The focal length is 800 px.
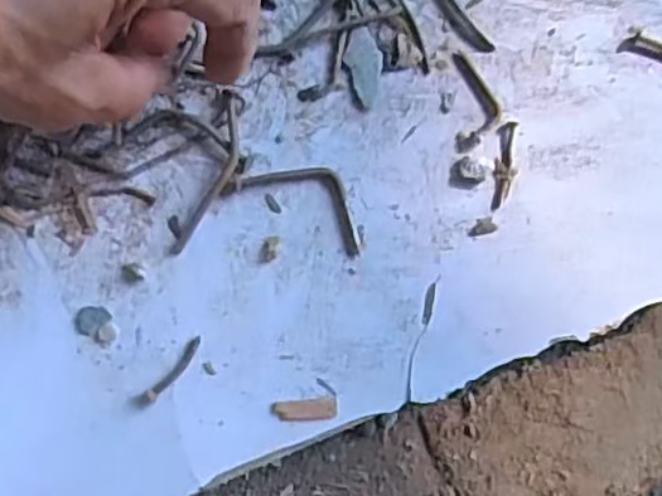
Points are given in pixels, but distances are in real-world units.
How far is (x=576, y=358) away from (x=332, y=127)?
0.152m

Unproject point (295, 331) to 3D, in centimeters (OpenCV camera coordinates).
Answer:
(-1.4, 3.4, 32.3)

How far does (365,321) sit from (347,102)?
0.296ft

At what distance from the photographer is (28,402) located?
310 millimetres

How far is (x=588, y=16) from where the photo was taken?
0.341m

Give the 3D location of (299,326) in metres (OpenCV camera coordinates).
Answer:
(-0.013, 0.032, 0.323)

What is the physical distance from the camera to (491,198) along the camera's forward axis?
1.086 feet

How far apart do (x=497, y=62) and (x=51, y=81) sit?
0.620ft

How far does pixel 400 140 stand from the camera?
0.333 metres

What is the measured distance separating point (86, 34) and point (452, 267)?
17.3 centimetres

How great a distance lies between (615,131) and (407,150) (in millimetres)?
86

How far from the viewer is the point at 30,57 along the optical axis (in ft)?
0.705

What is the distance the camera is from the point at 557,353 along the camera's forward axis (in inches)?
14.35

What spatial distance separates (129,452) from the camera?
312 mm

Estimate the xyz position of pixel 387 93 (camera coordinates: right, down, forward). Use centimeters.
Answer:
(2.3, -6.4, 33.4)

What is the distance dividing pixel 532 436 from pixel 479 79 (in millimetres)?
158

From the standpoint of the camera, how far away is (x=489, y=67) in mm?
337

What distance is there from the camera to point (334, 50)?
33.3cm
